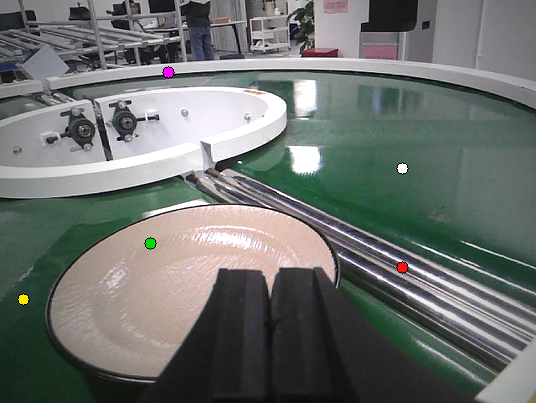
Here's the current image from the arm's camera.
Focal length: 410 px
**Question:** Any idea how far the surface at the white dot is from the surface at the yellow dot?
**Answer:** approx. 49.4 cm

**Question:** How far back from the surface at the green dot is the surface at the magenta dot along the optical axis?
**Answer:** approx. 113.3 cm

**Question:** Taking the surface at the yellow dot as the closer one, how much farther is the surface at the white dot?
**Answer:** approx. 22.8 cm

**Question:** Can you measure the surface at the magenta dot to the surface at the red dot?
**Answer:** approx. 133.5 cm

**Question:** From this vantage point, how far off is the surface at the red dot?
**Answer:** approx. 38.7 cm

